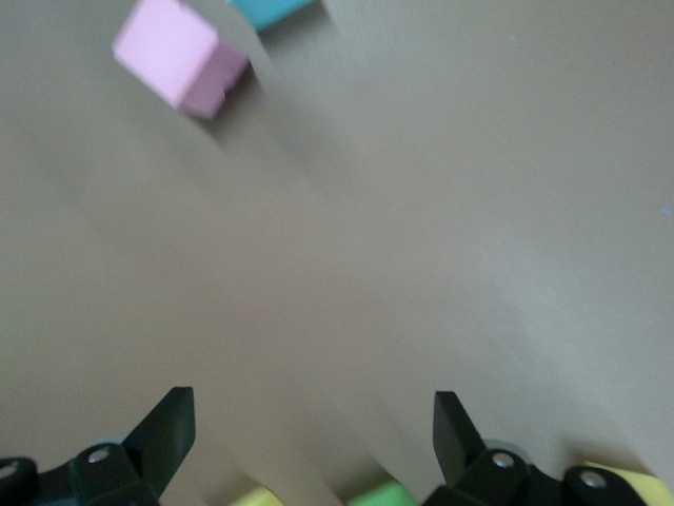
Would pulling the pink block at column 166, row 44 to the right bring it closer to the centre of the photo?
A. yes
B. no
A
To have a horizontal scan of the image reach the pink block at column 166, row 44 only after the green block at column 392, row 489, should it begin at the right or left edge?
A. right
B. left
A
